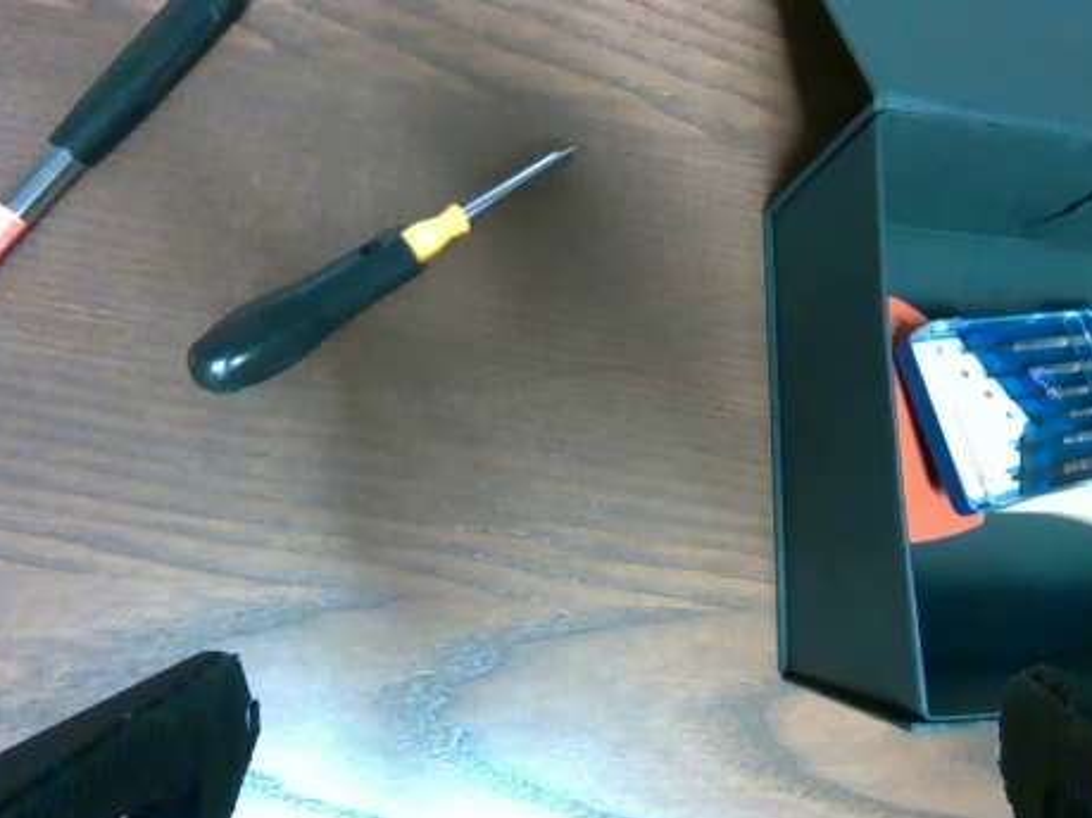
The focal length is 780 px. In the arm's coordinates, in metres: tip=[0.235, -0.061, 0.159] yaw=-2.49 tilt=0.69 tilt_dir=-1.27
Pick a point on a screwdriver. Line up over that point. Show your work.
Screwdriver: at (270, 334)
Where the gripper would land: (486, 619)
Offset right in the picture ~ -0.072 m
Offset up in the picture ~ 0.087 m
Picture right, in the arm's axes = (cos(yaw), sin(yaw)) = (cos(-2.49), sin(-2.49)) = (-0.795, -0.606)
Picture up, in the arm's axes = (-sin(yaw), cos(yaw)) = (0.606, -0.795)
Move = offset right * picture right + offset up * picture up = -0.072 * (-0.795, -0.606) + 0.087 * (0.606, -0.795) = (0.110, -0.026) m
Target = tip + move = (0.235, -0.061) + (0.110, -0.026) = (0.345, -0.087) m
Distance to move = sqrt(0.110**2 + (-0.026)**2) = 0.113 m
Lined up already (within 0.02 m)? 0.113 >= 0.02, so no
